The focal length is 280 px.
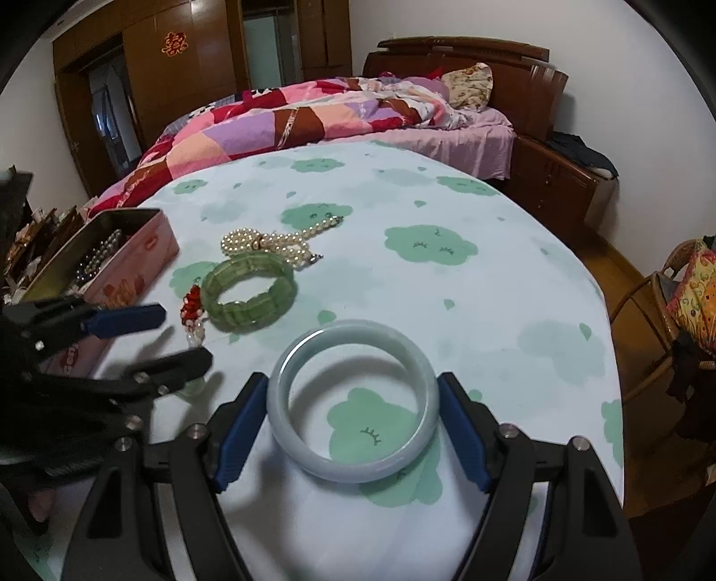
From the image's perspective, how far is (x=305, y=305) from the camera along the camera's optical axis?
171mm

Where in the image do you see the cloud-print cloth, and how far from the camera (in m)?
(447, 201), 0.236 m

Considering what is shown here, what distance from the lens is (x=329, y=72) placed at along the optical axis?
2389mm

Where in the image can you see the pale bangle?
[353, 402]

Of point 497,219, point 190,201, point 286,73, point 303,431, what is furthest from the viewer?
point 286,73

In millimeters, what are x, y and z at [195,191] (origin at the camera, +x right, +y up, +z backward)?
(-206, 153, -304)

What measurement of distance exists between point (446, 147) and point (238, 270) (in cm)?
112.2

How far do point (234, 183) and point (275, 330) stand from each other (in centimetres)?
25.0

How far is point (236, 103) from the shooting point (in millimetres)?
897

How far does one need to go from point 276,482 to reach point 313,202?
0.776ft

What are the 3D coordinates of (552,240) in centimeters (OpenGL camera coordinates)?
(18.0, 5.8, -19.0)

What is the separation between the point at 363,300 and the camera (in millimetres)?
170

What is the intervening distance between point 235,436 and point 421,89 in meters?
1.535

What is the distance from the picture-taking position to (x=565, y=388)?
10.9 cm

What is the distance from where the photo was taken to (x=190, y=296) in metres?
0.172

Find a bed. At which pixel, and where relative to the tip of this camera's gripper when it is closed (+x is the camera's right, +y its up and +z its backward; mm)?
(313, 116), offset (-135, 730, -697)

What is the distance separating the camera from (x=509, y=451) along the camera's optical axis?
60 mm

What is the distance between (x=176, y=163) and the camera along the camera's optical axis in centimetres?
67.6

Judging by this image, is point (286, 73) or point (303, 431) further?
point (286, 73)

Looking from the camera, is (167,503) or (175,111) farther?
(175,111)
